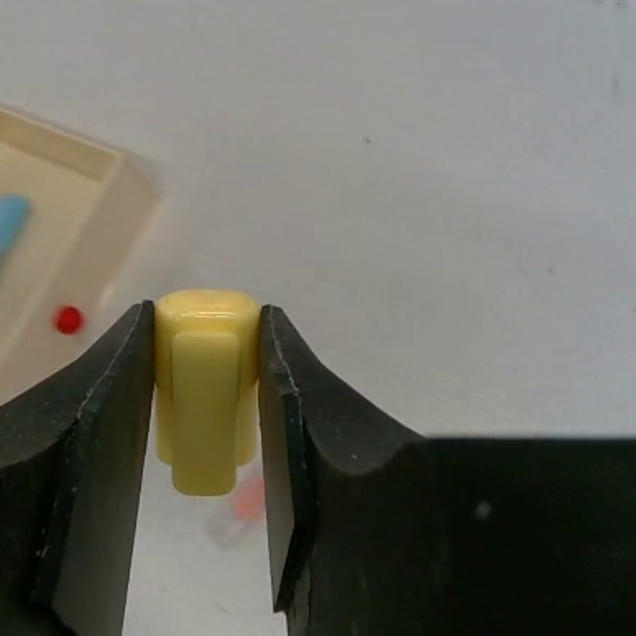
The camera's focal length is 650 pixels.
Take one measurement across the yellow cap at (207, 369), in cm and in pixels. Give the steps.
Physical size ≈ 4.6 cm
Edge pixels: (207, 290), (207, 495)
Size in the image = 495 - 290 = 205 px
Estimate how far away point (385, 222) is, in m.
0.445
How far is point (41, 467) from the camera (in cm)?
6.2
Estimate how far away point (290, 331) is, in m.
0.128
